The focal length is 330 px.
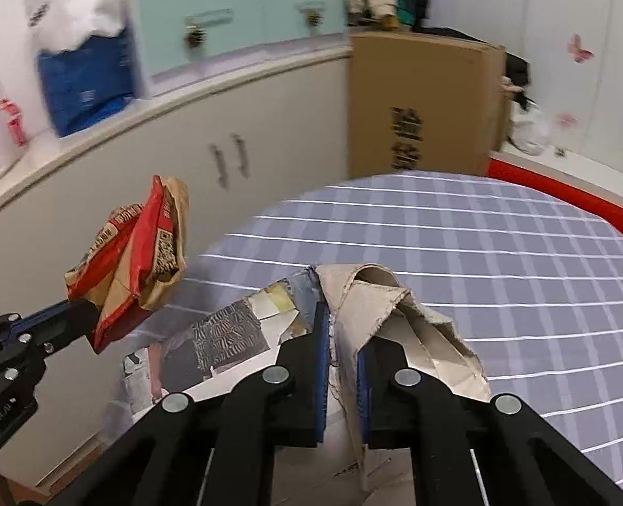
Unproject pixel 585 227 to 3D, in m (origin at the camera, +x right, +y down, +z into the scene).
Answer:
(0.328, -0.026, 0.288)

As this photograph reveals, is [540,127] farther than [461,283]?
Yes

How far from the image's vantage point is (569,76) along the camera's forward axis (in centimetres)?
92.7

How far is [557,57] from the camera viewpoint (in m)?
0.91

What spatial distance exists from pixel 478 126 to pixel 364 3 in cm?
62.0

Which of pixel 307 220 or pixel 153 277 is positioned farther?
pixel 307 220

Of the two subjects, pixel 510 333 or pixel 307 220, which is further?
pixel 307 220

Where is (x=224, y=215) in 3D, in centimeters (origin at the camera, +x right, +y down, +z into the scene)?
(-23.8, -10.1, 86.0)

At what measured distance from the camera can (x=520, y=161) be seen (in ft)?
3.48

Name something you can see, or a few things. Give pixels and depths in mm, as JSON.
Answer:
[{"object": "checked tablecloth", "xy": [525, 276], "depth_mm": 252}]

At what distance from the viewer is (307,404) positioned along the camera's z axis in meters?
0.07

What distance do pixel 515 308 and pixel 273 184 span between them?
0.82 meters

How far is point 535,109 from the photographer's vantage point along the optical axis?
1044 millimetres

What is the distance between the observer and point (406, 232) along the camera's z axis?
316 millimetres

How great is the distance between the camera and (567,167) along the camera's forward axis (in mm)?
997

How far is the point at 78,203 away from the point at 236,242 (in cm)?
45.5

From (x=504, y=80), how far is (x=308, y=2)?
0.76 m

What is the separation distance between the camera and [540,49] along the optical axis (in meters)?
0.95
